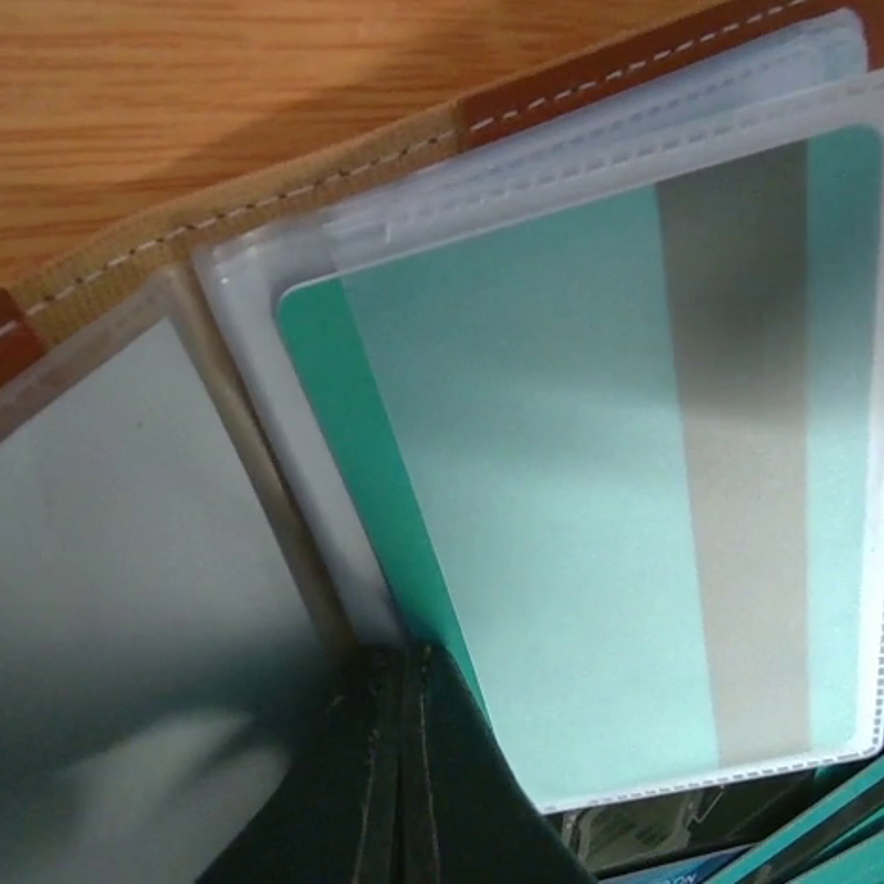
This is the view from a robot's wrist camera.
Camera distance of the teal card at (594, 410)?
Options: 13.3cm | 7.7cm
7.7cm
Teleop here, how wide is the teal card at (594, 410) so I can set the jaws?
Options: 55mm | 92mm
55mm
